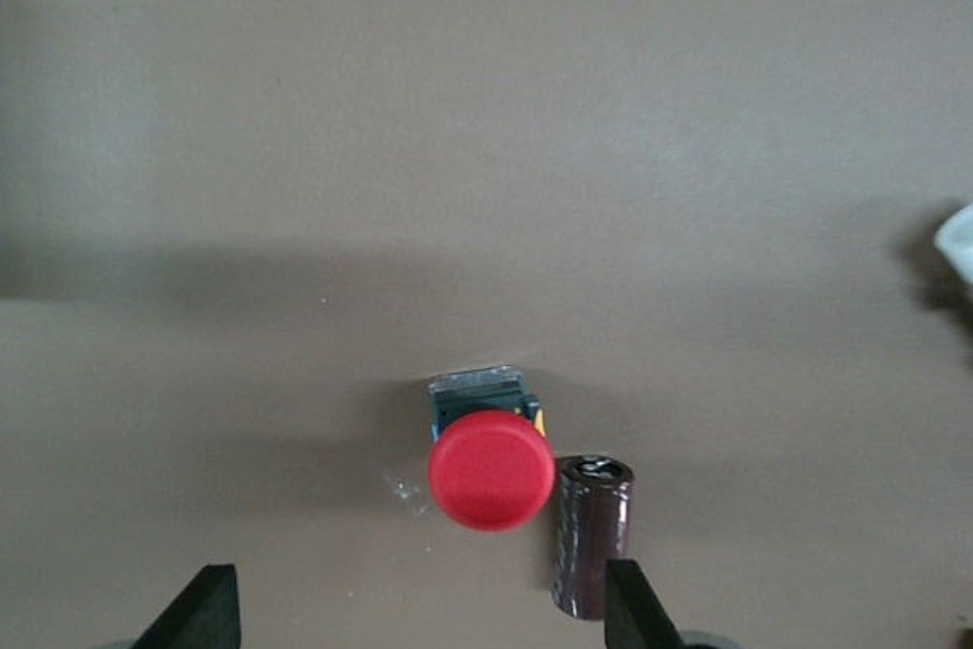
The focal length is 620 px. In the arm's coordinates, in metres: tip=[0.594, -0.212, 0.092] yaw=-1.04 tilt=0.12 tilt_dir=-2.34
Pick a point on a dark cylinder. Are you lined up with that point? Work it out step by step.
Dark cylinder: at (596, 485)
Spot straight below the gripper: (431, 440)
Gap right in the image ≈ 0.065 m
Gap up in the image ≈ -0.012 m
Image right, in the arm's axes = (cos(yaw), sin(yaw)) = (cos(-1.04), sin(-1.04)) = (0.506, -0.862)
Image up, in the arm's axes = (-sin(yaw), cos(yaw)) = (0.862, 0.506)
Move = gap right × image right + gap up × image up = 0.065 × (0.506, -0.862) + (-0.012) × (0.862, 0.506) = (0.023, -0.062) m
Target = tip + move = (0.594, -0.212) + (0.023, -0.062) = (0.617, -0.274) m
Length of the move = √(0.023² + (-0.062)²) = 0.066 m
Lined up (within 0.02 m)? 0.066 ≥ 0.02, so no
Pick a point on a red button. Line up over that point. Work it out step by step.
Red button: at (493, 463)
Spot straight below the gripper: (431, 440)
Gap right in the image ≈ 0.021 m
Gap up in the image ≈ 0.021 m (as if seen from straight overhead; perspective puts the point's pixel below the landing spot)
Image right, in the arm's axes = (cos(yaw), sin(yaw)) = (cos(-1.04), sin(-1.04)) = (0.506, -0.862)
Image up, in the arm's axes = (-sin(yaw), cos(yaw)) = (0.862, 0.506)
Move = gap right × image right + gap up × image up = 0.021 × (0.506, -0.862) + 0.021 × (0.862, 0.506) = (0.029, -0.007) m
Target = tip + move = (0.594, -0.212) + (0.029, -0.007) = (0.623, -0.219) m
Length of the move = √(0.029² + (-0.007)²) = 0.030 m
Lined up already (within 0.02 m)? 0.030 ≥ 0.02, so no
